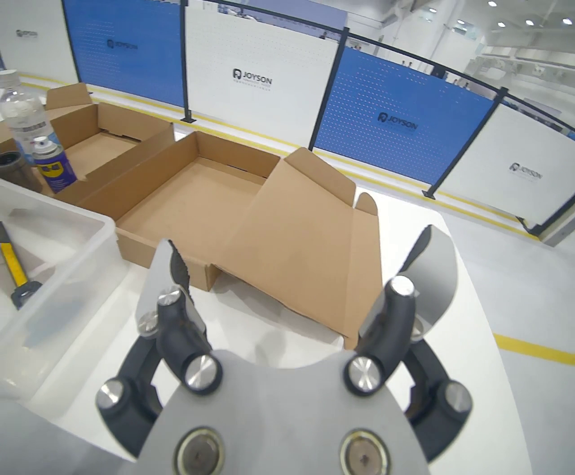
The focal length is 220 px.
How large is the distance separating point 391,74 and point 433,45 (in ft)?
3.765

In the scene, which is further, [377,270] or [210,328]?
[377,270]

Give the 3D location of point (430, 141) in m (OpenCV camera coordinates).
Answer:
(1.422, -0.874, 2.080)

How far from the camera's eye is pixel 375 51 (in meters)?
1.832

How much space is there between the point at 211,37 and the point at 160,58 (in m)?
0.651

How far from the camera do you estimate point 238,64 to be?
2040 millimetres

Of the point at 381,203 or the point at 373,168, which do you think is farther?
the point at 373,168

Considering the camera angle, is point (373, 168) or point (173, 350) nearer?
point (173, 350)

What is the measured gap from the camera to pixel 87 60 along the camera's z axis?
2258 mm

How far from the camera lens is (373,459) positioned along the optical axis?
4.3cm

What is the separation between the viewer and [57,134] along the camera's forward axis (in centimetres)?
42.7

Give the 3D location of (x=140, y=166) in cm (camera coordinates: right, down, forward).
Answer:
(-26.0, -11.2, 37.1)

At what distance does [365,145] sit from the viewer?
2274 mm

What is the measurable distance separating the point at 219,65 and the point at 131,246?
249.3 cm

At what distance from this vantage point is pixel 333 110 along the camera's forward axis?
212.5cm

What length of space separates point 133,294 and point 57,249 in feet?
0.470

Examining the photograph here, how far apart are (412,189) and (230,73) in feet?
7.499

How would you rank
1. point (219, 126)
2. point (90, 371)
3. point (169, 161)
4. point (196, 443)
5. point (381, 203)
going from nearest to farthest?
point (196, 443)
point (90, 371)
point (169, 161)
point (381, 203)
point (219, 126)

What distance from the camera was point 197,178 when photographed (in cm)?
47.3

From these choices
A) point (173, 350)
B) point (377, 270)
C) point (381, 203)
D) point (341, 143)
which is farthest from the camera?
point (341, 143)

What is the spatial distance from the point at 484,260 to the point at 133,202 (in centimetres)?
242.8

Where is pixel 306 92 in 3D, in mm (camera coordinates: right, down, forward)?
(186, -1345, 2075)

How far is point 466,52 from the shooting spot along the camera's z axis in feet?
7.328
